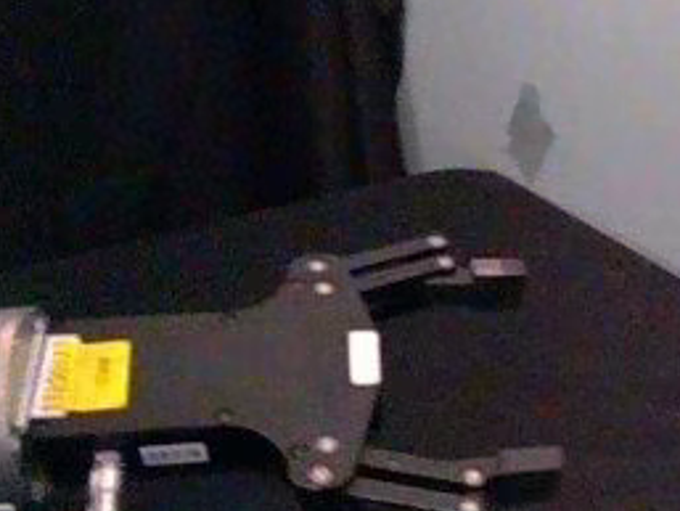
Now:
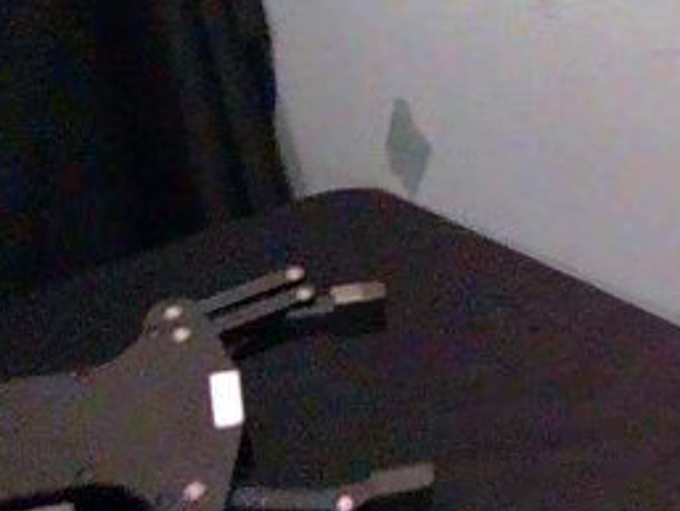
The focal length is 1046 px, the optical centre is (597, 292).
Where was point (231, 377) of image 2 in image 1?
[370, 337]
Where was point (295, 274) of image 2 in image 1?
[435, 242]
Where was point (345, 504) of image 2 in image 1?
[472, 477]
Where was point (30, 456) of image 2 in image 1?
[173, 391]
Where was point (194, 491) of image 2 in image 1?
[326, 445]
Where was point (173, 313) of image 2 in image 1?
[317, 267]
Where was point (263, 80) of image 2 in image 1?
[393, 55]
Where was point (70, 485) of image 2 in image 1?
[207, 424]
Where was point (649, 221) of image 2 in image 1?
out of view
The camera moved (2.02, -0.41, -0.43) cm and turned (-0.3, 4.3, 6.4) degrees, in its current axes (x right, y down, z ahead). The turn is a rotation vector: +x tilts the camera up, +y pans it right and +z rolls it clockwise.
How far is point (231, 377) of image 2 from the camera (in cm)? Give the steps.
In image 1: (370, 337)
Lens distortion: small
With the camera's turn undone = (370, 337) rotated by (0.3, -4.3, -6.4) degrees = (293, 362)
Disparity in x = 293 - 231 = 62 px
Pixels from centre = 293 - 597 = -304 px
Depth = (focal length · move right - pixels from centre · move ahead) / disparity = (1046 · 2.02 - (-304) · (-0.43)) / 62 = (2112.92 - 130.72) / 62 = 1982.2 / 62 = 32.0 cm
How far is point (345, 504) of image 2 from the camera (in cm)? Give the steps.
In image 1: (472, 477)
Lens distortion: small
With the camera's turn undone = (472, 477) rotated by (0.3, -4.3, -6.4) degrees = (413, 491)
Disparity in x = 413 - 345 = 68 px
Pixels from centre = 413 - 597 = -184 px
Depth = (focal length · move right - pixels from centre · move ahead) / disparity = (1046 · 2.02 - (-184) · (-0.43)) / 68 = (2112.92 - 79.12) / 68 = 2033.8 / 68 = 29.9 cm
